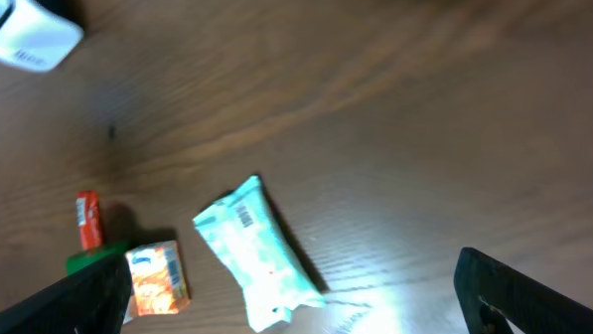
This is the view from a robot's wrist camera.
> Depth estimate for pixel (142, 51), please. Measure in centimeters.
Approx. 34.7 centimeters
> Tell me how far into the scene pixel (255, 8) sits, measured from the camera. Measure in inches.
Approx. 11.7 inches
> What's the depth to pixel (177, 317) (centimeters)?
Approx. 37.2 centimeters
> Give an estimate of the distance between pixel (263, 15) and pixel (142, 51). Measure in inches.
Approx. 5.9 inches
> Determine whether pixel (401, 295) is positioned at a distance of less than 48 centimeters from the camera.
Yes
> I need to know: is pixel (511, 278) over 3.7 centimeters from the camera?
Yes
